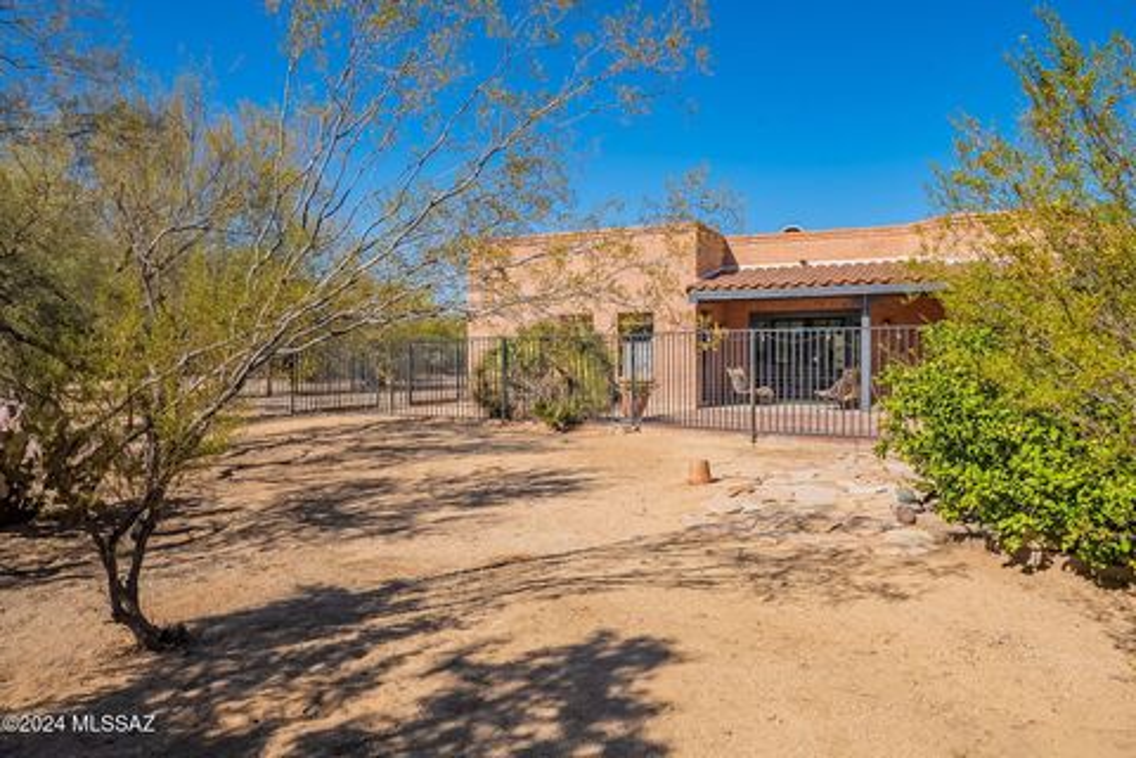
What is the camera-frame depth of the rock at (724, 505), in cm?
741.2
